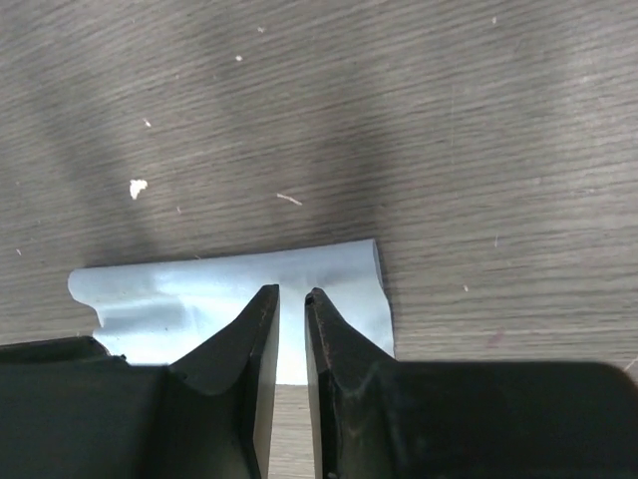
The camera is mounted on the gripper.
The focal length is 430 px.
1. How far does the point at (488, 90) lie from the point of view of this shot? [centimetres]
13.0 centimetres.
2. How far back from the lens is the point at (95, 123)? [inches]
6.5 inches.
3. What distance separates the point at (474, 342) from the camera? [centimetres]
16.0 centimetres.
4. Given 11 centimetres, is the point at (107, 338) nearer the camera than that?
No.
